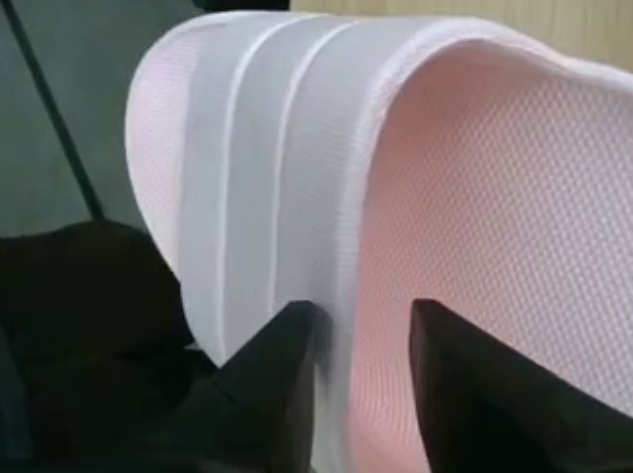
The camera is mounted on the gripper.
Which direction and how far sideways to align the fingertips with the ribbed strap located at (249,159), in mm? left by 25
How far ahead of your fingertips is the ribbed strap located at (249,159), counting only the way the gripper faces, in mm? Digits only. 49
